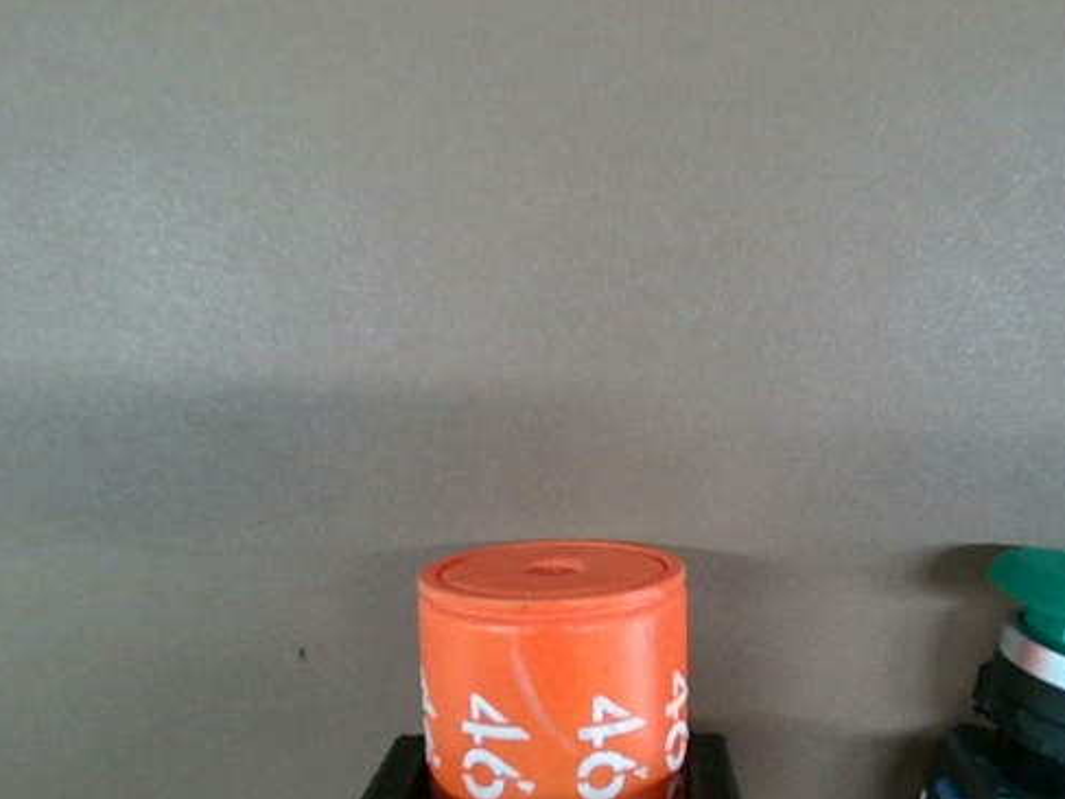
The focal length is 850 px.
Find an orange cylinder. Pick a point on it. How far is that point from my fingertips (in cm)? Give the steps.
Where the fingertips would meet: at (561, 781), depth ≈ 16.4 cm
Orange cylinder: at (552, 642), depth ≈ 12.6 cm
Forward = object depth − fingertip depth = 12.6 − 16.4 = -3.8 cm
Right of the fingertips ≈ 0.1 cm
Down from the fingertips ≈ -3.5 cm
Total distance = √(forward² + right² + down²) = √((-3.8)² + 0.1² + (-3.5)²) = 5.2 cm
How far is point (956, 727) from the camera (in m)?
0.163
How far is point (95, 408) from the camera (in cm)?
17.1
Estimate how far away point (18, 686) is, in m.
0.178
